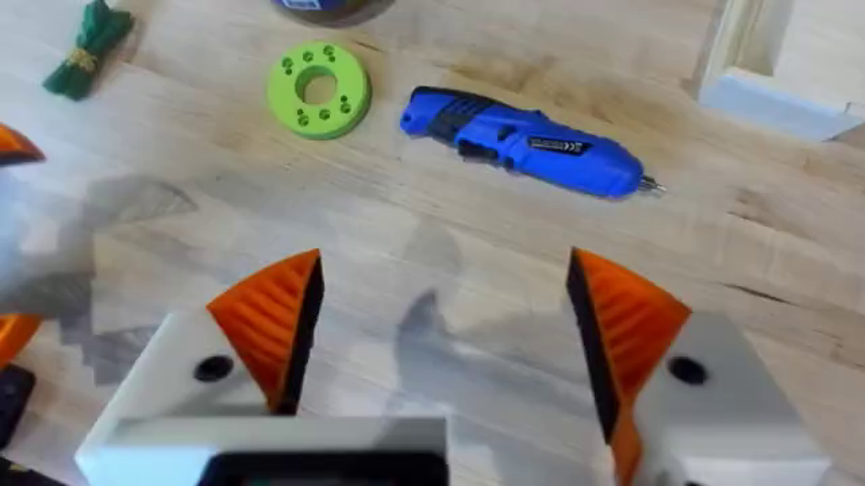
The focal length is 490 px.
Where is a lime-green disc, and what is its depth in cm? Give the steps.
Pixel: (326, 120)
Edges: (284, 55), (354, 125)
Span in pixels = √((354 − 284)² + (125 − 55)²) = 99 px
Actual span ≈ 9.2 cm
Distance from the camera = focal length × actual span ÷ span in pixels = 490 × 9.2 ÷ 99 = 45.5 cm
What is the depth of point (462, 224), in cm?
43.4
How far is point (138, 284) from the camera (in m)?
0.44
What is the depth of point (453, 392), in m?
0.41
